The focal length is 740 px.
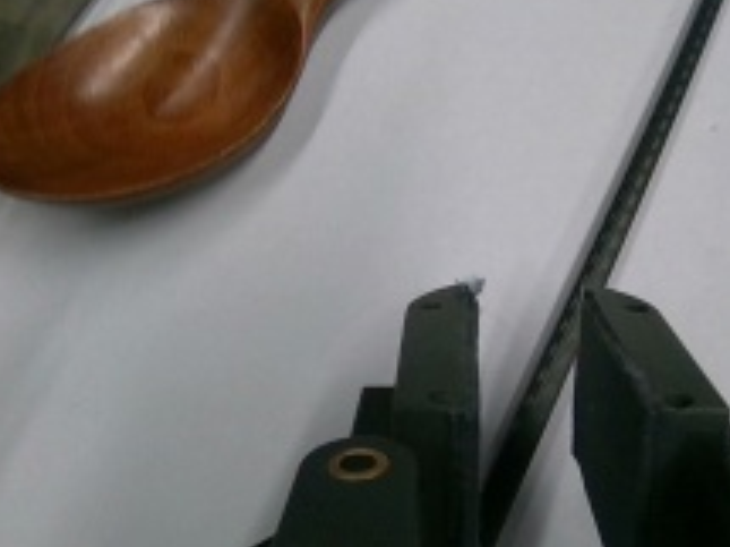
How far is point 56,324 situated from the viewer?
13.7 cm

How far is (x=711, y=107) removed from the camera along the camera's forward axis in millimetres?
149

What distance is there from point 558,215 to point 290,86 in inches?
2.25

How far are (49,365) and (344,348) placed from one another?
51mm

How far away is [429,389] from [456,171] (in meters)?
0.078

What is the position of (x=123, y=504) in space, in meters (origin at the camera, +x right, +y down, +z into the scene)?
(-0.038, 0.037, 0.122)

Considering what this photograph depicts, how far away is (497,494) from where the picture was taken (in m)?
0.117

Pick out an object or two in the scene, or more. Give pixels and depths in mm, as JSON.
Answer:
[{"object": "rod", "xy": [643, 151], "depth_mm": 145}]

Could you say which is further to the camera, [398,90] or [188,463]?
[398,90]

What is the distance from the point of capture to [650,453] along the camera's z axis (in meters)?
0.069

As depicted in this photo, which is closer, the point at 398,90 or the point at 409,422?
the point at 409,422

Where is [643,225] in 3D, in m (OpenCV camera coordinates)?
(0.054, -0.009, 0.138)

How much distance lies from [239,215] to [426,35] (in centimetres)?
5.8

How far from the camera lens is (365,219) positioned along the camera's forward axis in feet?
0.469

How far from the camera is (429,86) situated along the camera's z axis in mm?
157

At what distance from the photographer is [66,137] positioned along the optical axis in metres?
0.138

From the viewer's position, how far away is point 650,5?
16.4 centimetres
